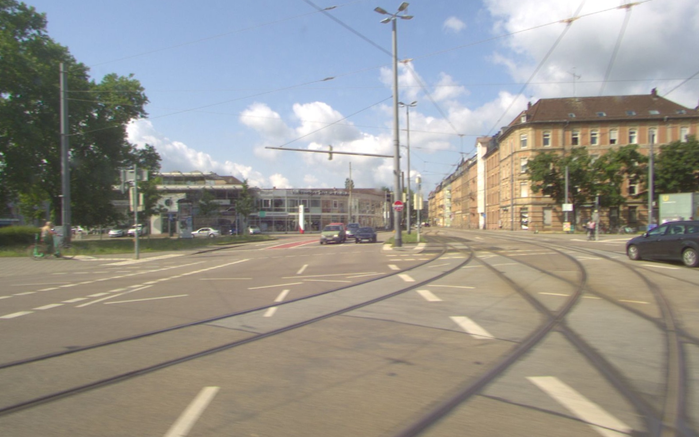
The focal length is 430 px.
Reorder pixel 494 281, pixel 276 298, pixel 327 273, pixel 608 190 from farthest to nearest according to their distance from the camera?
pixel 608 190 > pixel 327 273 > pixel 494 281 > pixel 276 298

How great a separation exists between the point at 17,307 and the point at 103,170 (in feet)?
116

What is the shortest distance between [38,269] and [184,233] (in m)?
30.6

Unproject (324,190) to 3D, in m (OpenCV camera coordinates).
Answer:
(-4.59, -4.87, 78.05)

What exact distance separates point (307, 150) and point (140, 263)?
12.3 m

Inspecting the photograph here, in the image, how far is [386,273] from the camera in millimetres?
12961

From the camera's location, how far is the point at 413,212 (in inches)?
1267

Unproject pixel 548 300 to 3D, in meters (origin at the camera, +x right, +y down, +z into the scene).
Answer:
(3.87, 1.54, 8.47)

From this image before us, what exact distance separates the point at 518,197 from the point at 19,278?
63750 mm

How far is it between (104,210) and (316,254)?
34.7 meters

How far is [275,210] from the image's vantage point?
75312 mm

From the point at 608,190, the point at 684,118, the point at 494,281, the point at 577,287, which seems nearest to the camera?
the point at 577,287

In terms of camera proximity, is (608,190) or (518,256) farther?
(608,190)

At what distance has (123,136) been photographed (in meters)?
40.6

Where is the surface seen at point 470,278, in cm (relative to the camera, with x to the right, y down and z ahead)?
(322, 153, 1157)

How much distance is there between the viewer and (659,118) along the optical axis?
6239 cm

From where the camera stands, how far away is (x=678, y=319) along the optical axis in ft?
21.8

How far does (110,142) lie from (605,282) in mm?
41815

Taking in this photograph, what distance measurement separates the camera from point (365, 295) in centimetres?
913

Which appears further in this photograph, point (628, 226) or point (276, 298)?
point (628, 226)

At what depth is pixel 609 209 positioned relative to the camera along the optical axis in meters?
63.6

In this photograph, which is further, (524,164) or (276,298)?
(524,164)

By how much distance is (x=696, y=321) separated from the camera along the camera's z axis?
651cm
